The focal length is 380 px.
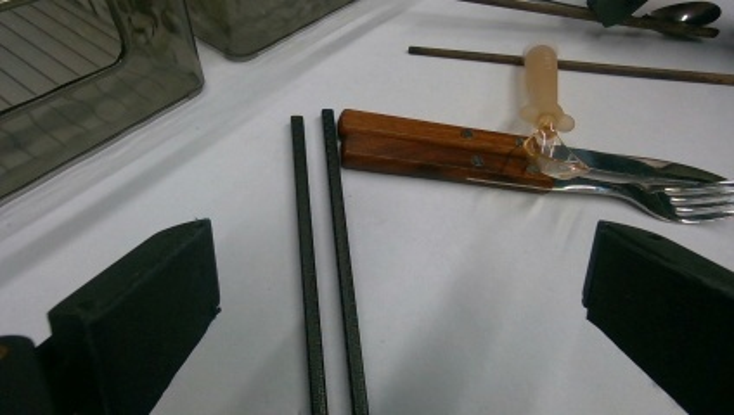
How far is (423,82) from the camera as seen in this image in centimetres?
22.1

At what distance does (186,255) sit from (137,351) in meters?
0.019

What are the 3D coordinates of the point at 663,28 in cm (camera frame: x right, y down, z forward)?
(23.5, -14.2, 29.5)

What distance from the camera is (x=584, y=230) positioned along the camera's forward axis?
170mm

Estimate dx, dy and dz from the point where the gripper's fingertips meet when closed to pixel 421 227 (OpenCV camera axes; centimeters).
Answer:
(1.3, 0.1, 4.6)

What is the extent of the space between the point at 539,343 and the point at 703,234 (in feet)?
0.366

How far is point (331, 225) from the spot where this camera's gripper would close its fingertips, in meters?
0.047

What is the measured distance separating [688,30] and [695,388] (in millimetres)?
348

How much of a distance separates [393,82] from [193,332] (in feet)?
0.588

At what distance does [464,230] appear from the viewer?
161 millimetres

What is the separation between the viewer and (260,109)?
18.9cm

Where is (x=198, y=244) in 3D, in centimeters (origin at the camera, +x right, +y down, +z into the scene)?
(-3.5, 0.8, 7.8)

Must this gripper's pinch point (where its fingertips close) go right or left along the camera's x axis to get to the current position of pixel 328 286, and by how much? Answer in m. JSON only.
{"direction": "left", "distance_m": 0.024}

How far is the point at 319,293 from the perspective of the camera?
0.137 meters

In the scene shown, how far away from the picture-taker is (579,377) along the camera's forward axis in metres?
0.131

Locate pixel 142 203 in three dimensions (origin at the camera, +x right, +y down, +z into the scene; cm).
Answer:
(-8.9, -0.2, 14.9)

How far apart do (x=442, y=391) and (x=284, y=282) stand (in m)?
0.065

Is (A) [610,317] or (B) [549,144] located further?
(B) [549,144]

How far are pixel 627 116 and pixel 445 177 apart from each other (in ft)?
0.464

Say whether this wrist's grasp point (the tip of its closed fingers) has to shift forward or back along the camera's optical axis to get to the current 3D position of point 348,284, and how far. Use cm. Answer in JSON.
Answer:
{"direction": "forward", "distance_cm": 2.3}

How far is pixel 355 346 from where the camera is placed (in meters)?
0.124

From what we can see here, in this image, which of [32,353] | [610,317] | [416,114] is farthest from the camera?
[416,114]

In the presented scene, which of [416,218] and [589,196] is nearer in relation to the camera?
[416,218]

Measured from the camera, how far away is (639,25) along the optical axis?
29.3cm

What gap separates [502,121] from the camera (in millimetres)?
209

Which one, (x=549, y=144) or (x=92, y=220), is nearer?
(x=92, y=220)

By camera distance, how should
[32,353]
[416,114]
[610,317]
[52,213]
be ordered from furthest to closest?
[416,114] → [52,213] → [610,317] → [32,353]
